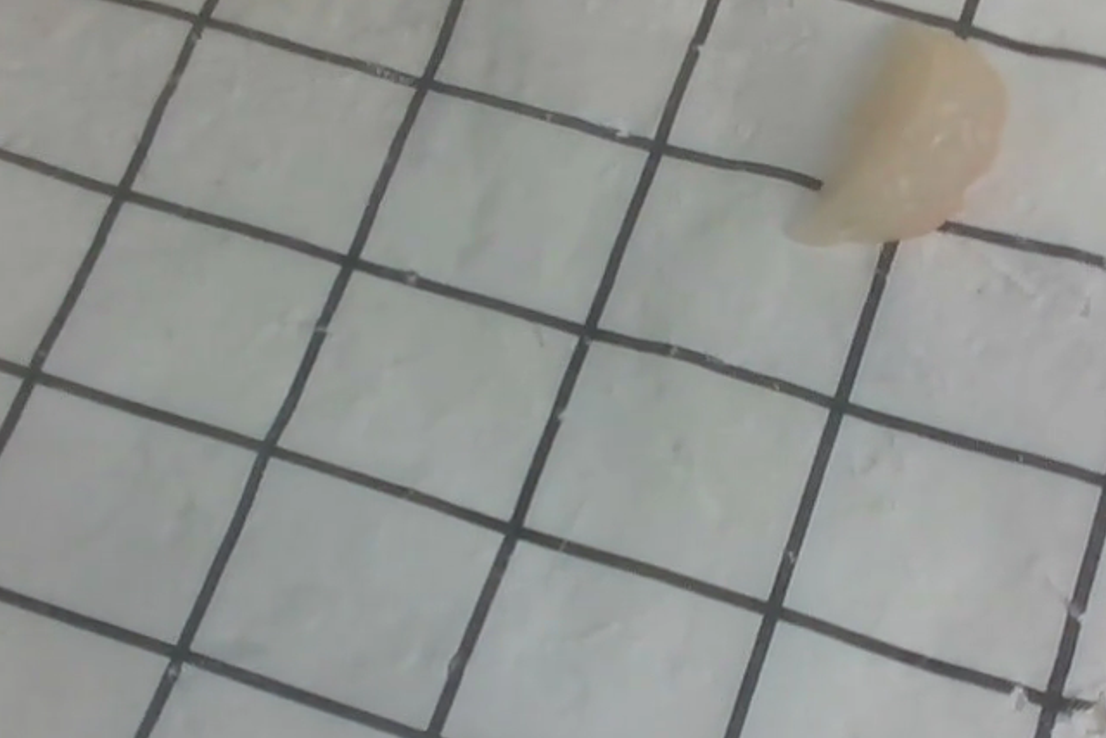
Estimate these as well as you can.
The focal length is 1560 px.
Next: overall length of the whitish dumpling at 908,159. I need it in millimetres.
44
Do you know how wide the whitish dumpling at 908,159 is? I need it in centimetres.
2.6
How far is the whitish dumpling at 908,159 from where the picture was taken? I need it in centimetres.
28.9
